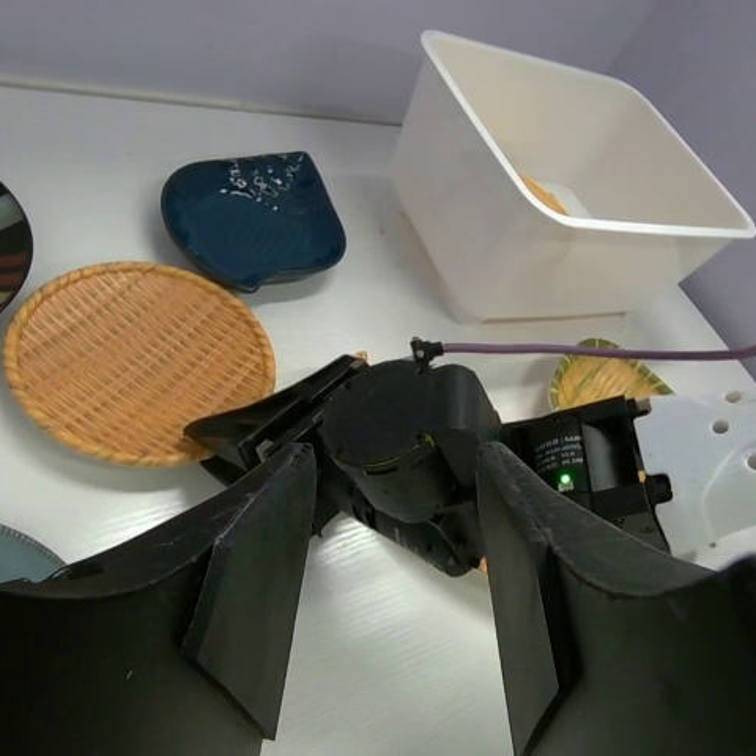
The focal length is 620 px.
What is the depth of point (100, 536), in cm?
36.8
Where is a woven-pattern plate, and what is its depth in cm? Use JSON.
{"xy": [123, 353], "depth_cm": 43.5}
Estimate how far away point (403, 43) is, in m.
0.73
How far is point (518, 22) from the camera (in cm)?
77.7
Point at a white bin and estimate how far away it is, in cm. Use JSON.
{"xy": [498, 117], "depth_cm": 70.0}
